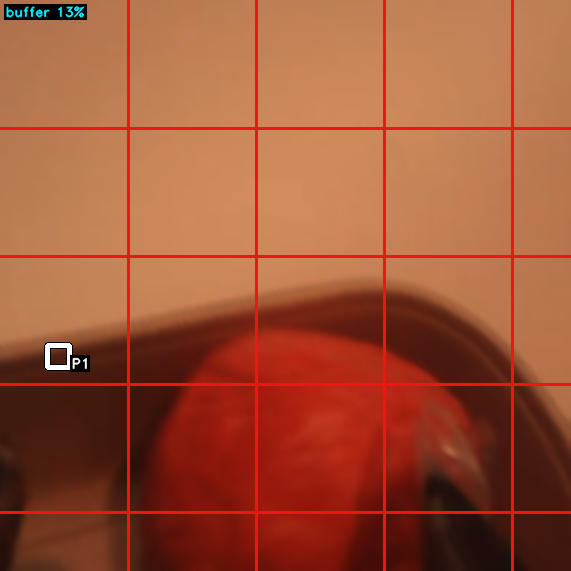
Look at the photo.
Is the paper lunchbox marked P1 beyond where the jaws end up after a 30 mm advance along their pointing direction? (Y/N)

Y

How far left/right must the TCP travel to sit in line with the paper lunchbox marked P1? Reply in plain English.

To line the gripper up with the paper lunchbox marked P1, it needs to move 40 mm left.

